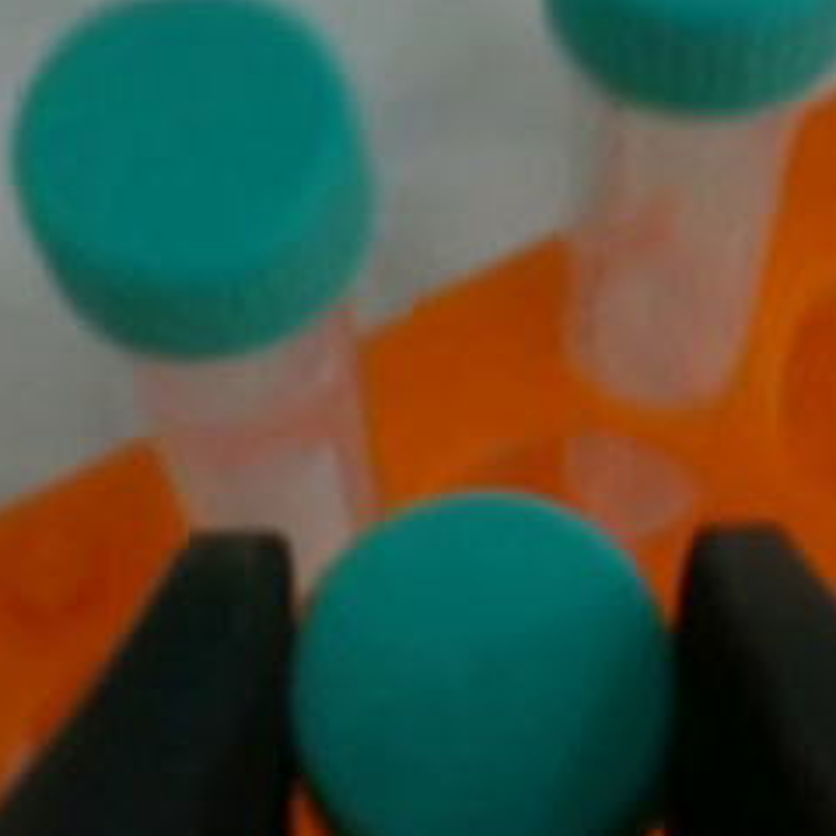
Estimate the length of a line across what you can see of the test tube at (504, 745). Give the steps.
Actual size ~ 1.8 cm
Edge pixels: (299, 745), (666, 745)
Size in the image = 666 - 299 = 367 px
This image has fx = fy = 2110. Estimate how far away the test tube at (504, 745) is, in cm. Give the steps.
Distance from the camera = focal length * actual size / size in the image = 2110 * 1.8 / 367 = 10.3 cm
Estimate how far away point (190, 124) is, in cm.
12.7
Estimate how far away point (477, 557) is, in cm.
11.3
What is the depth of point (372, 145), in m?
0.257
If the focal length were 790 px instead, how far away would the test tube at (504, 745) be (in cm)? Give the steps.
Distance from the camera = focal length * actual size / size in the image = 790 * 1.8 / 367 = 3.9 cm
